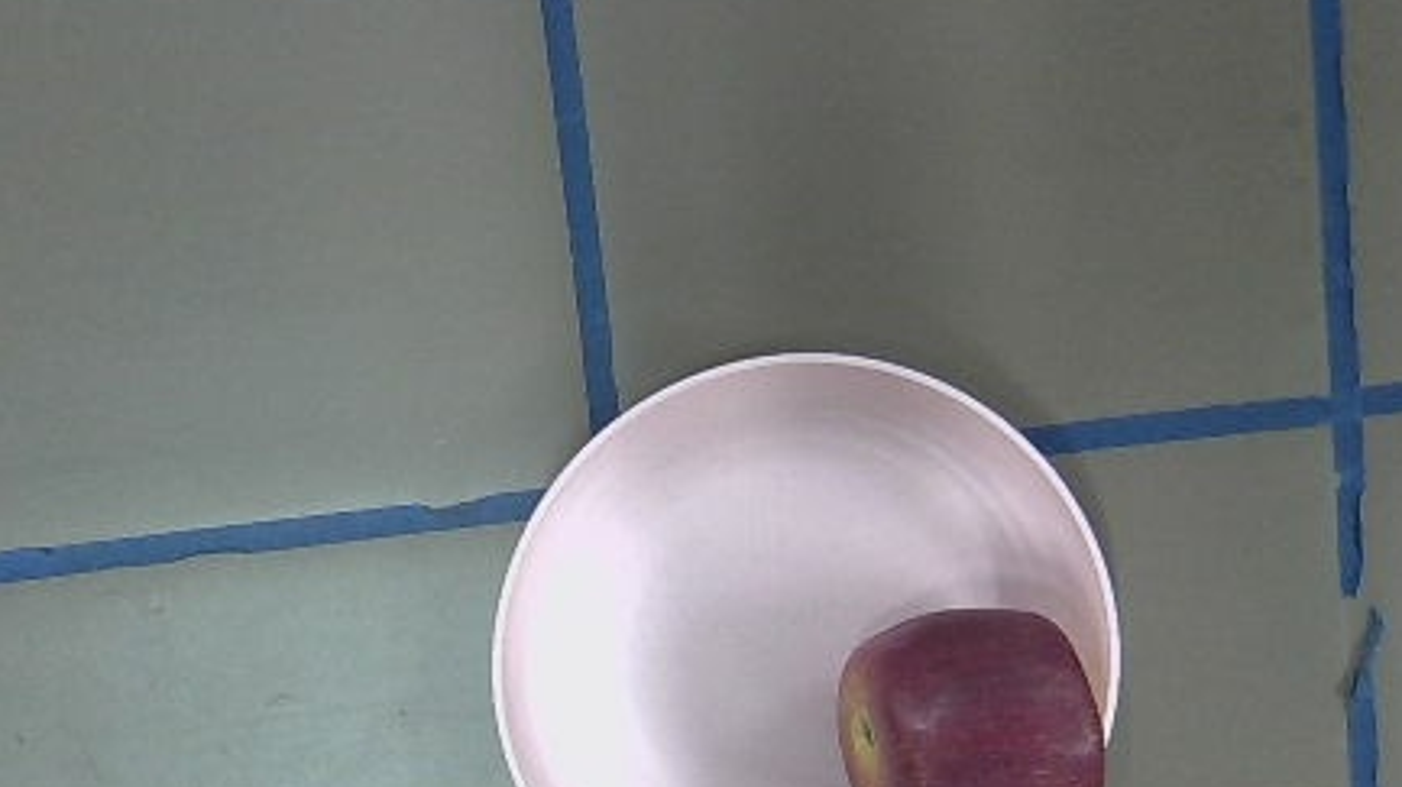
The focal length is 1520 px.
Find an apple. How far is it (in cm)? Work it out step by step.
Position in the image: (969, 727)
Edge pixels: (840, 735), (1102, 735)
Span in the image = 1102 - 840 = 262 px
Actual span ≈ 7.9 cm
Depth = focal length × actual span / span in the image = 1520 × 7.9 / 262 = 45.8 cm
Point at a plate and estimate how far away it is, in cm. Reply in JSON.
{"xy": [775, 510], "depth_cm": 49.3}
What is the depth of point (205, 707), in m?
0.508
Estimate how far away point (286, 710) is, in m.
0.508
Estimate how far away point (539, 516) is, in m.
0.470
